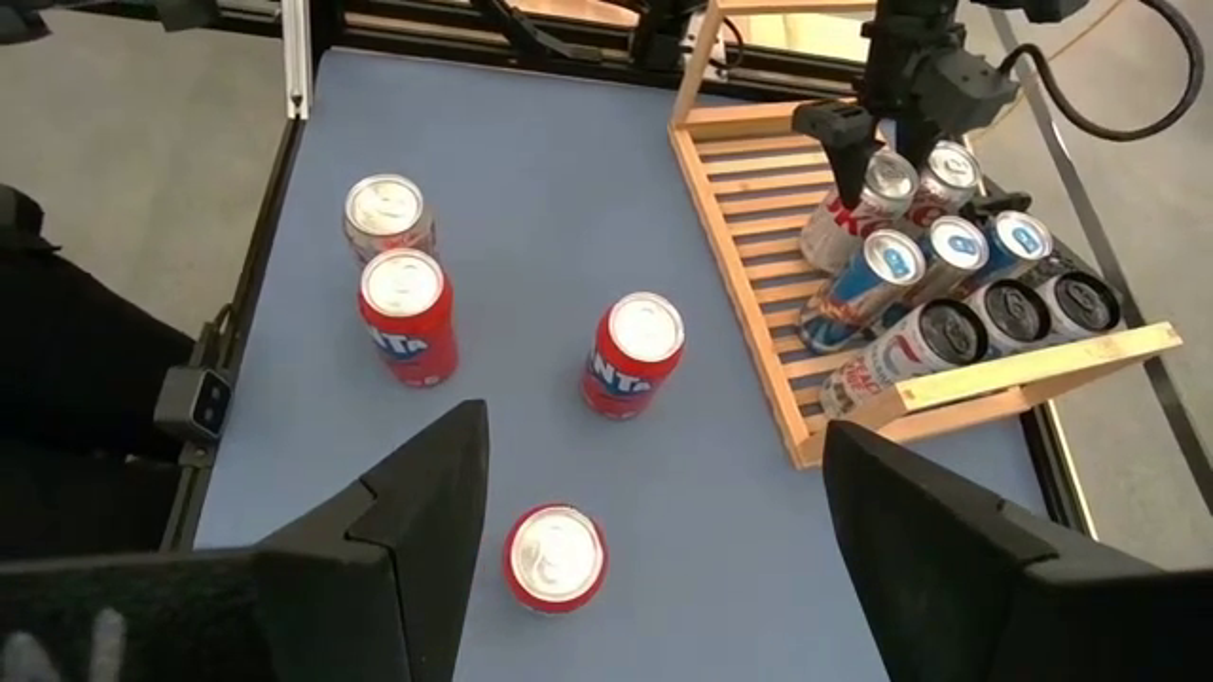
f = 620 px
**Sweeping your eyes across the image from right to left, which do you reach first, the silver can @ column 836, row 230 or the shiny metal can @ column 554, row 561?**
the silver can

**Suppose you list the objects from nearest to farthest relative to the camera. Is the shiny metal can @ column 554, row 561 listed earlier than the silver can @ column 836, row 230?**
yes

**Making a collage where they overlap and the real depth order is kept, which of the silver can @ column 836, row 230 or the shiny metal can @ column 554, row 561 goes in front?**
the shiny metal can

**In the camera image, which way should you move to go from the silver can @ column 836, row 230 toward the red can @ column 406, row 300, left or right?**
left

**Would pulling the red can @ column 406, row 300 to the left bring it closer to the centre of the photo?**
no

